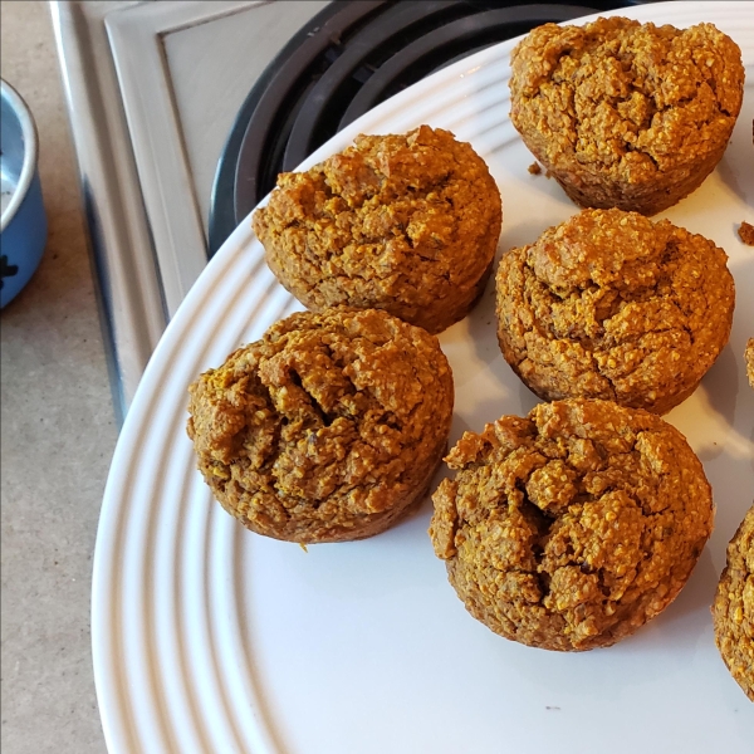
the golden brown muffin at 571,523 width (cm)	7.0
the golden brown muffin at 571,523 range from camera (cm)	31.0
